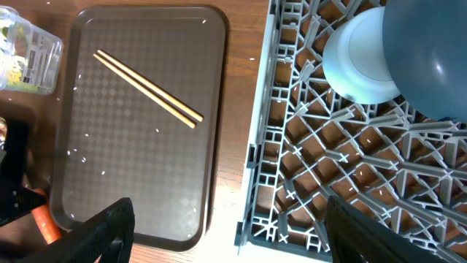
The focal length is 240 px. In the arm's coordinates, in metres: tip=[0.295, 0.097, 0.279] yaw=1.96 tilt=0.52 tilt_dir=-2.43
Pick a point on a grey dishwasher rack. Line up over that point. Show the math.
Grey dishwasher rack: at (292, 182)
Going straight down, the gripper lands at: (264, 164)
Offset right in the picture ≈ 0.043 m
Offset up in the picture ≈ -0.026 m
Picture right, in the arm's axes = (cos(yaw), sin(yaw)) = (cos(1.96), sin(1.96)) = (-0.379, 0.925)
Picture up, in the arm's axes = (-sin(yaw), cos(yaw)) = (-0.925, -0.379)
Move = offset right * picture right + offset up * picture up = 0.043 * (-0.379, 0.925) + (-0.026) * (-0.925, -0.379) = (0.008, 0.050) m
New position = tip + move = (0.295, 0.097) + (0.008, 0.050) = (0.303, 0.147) m
Distance to move = sqrt(0.008^2 + 0.050^2) = 0.051 m
Already lined up (within 0.02 m)? 0.051 >= 0.02, so no
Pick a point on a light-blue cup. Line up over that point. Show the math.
Light-blue cup: at (362, 62)
Going straight down, the gripper lands at: (264, 164)
Offset right in the picture ≈ 0.115 m
Offset up in the picture ≈ 0.125 m
Picture right, in the arm's axes = (cos(yaw), sin(yaw)) = (cos(1.96), sin(1.96)) = (-0.379, 0.925)
Picture up, in the arm's axes = (-sin(yaw), cos(yaw)) = (-0.925, -0.379)
Move = offset right * picture right + offset up * picture up = 0.115 * (-0.379, 0.925) + 0.125 * (-0.925, -0.379) = (-0.159, 0.059) m
New position = tip + move = (0.295, 0.097) + (-0.159, 0.059) = (0.136, 0.156) m
Distance to move = sqrt((-0.159)^2 + 0.059^2) = 0.170 m
Already lined up (within 0.02 m)? 0.170 >= 0.02, so no
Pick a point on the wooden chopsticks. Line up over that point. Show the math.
Wooden chopsticks: at (145, 91)
Going straight down, the gripper lands at: (264, 164)
Offset right in the picture ≈ -0.207 m
Offset up in the picture ≈ 0.124 m
Picture right, in the arm's axes = (cos(yaw), sin(yaw)) = (cos(1.96), sin(1.96)) = (-0.379, 0.925)
Picture up, in the arm's axes = (-sin(yaw), cos(yaw)) = (-0.925, -0.379)
Move = offset right * picture right + offset up * picture up = -0.207 * (-0.379, 0.925) + 0.124 * (-0.925, -0.379) = (-0.036, -0.238) m
New position = tip + move = (0.295, 0.097) + (-0.036, -0.238) = (0.259, -0.141) m
Distance to move = sqrt((-0.036)^2 + (-0.238)^2) = 0.241 m
Already lined up (within 0.02 m)? 0.241 >= 0.02, so no
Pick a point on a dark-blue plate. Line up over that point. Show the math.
Dark-blue plate: at (431, 50)
Going straight down, the gripper lands at: (264, 164)
Offset right in the picture ≈ 0.170 m
Offset up in the picture ≈ 0.124 m
Picture right, in the arm's axes = (cos(yaw), sin(yaw)) = (cos(1.96), sin(1.96)) = (-0.379, 0.925)
Picture up, in the arm's axes = (-sin(yaw), cos(yaw)) = (-0.925, -0.379)
Move = offset right * picture right + offset up * picture up = 0.170 * (-0.379, 0.925) + 0.124 * (-0.925, -0.379) = (-0.179, 0.110) m
New position = tip + move = (0.295, 0.097) + (-0.179, 0.110) = (0.116, 0.207) m
Distance to move = sqrt((-0.179)^2 + 0.110^2) = 0.210 m
Already lined up (within 0.02 m)? 0.210 >= 0.02, so no
